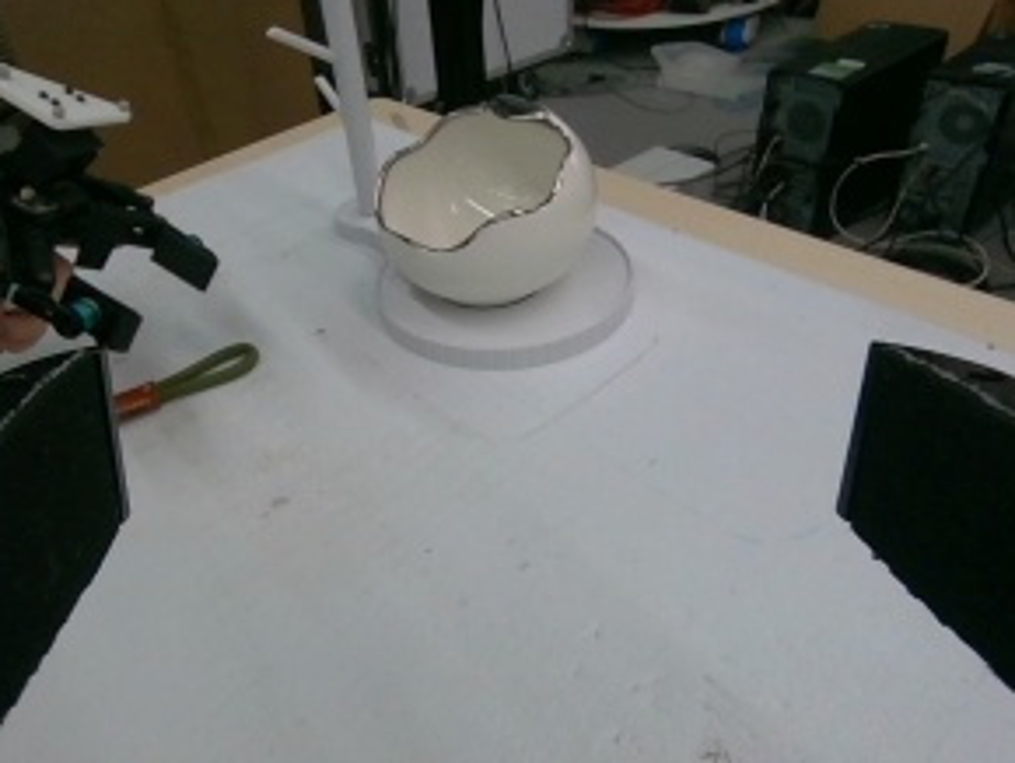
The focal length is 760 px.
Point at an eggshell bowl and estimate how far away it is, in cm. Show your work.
Location: (484, 194)
Edge pixels: (376, 203), (596, 203)
Apparent size = 596 - 376 = 220 px
Physical size: about 13.4 cm
Distance = focal length * physical size / apparent size = 760 * 13.4 / 220 = 46.3 cm
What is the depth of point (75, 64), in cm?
166.8
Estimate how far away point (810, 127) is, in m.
1.510
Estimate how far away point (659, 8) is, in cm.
287.3
